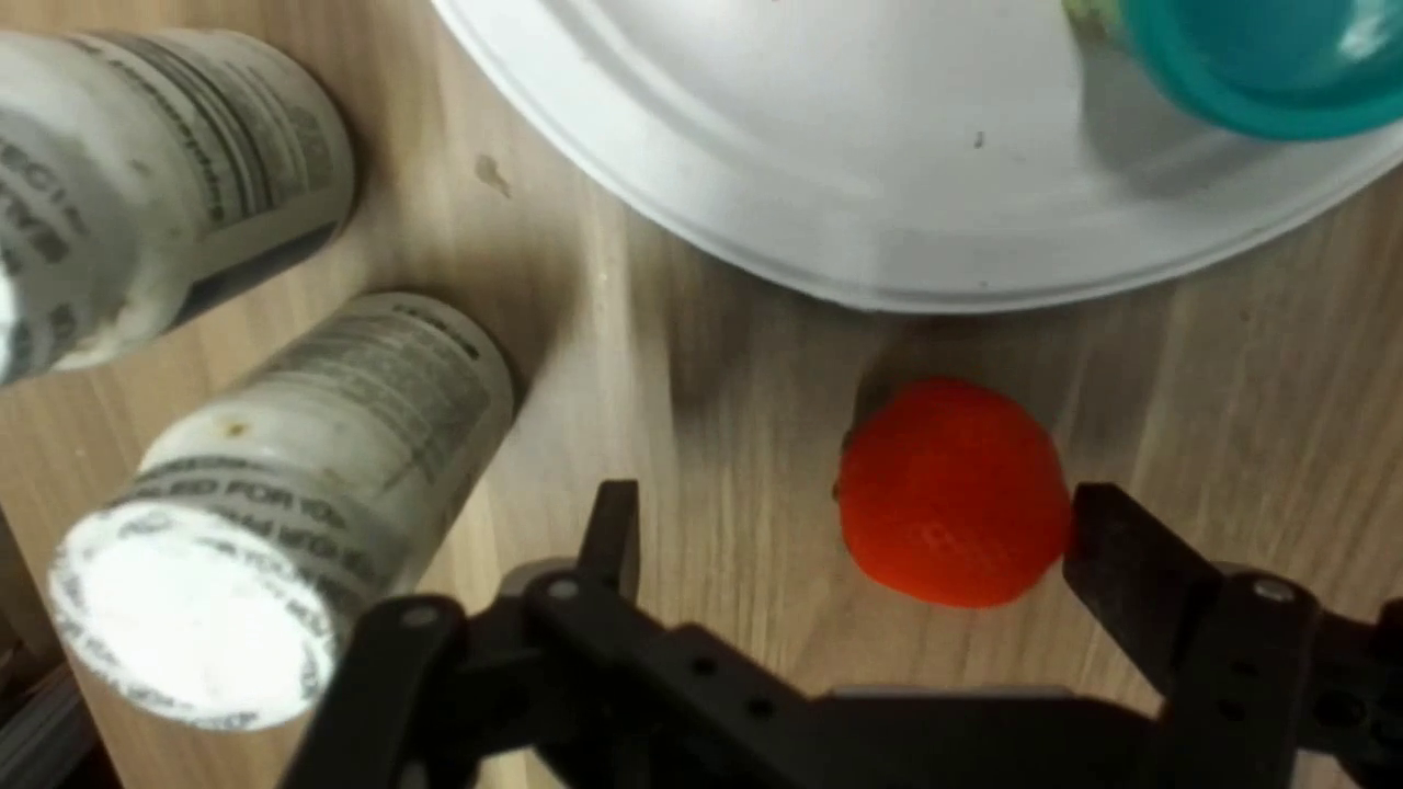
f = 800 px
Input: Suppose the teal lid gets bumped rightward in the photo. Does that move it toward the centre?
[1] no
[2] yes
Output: 1
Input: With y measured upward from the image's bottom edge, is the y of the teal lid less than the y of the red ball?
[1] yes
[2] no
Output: 2
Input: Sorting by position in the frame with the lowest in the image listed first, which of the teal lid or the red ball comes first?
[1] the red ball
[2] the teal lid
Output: 1
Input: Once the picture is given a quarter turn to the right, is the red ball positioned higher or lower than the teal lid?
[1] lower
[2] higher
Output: 2
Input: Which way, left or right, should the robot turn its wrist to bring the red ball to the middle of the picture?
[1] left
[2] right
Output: 2
